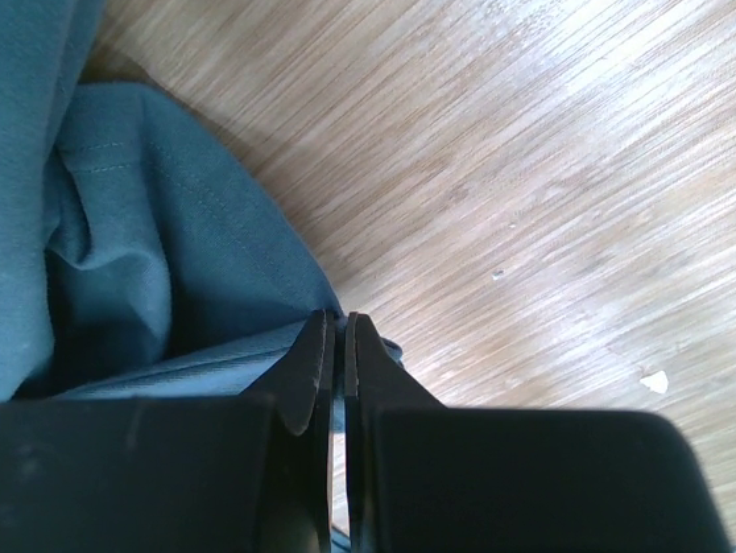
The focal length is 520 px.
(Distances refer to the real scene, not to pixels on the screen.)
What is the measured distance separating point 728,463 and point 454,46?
0.765ft

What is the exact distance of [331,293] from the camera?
0.160 meters

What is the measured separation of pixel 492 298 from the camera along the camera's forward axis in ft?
0.613

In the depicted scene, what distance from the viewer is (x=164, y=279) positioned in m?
0.155

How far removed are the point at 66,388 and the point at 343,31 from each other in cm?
14.2

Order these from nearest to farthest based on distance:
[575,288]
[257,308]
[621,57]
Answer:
1. [621,57]
2. [257,308]
3. [575,288]

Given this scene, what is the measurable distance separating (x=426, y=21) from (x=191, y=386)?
0.124 meters

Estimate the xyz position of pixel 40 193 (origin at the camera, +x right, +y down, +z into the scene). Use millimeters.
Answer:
(-73, -18, 111)

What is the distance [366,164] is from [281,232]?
0.033m

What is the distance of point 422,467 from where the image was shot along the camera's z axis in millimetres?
32

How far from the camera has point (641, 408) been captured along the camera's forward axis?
0.728ft

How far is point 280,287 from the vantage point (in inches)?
6.24

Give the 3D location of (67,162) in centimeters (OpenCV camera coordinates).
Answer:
(-8.2, -3.1, 13.7)

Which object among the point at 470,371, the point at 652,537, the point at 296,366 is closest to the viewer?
the point at 652,537

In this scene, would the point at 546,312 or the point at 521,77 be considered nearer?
the point at 521,77

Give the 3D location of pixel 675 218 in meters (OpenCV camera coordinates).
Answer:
(0.099, -0.019, 0.167)

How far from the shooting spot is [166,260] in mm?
159

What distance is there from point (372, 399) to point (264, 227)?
0.287 ft

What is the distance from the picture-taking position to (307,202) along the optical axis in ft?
0.539

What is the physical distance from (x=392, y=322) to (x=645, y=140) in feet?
0.332

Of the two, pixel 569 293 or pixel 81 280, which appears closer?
pixel 81 280

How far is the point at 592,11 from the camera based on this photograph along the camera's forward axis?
131 millimetres

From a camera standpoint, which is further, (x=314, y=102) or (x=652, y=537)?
(x=314, y=102)
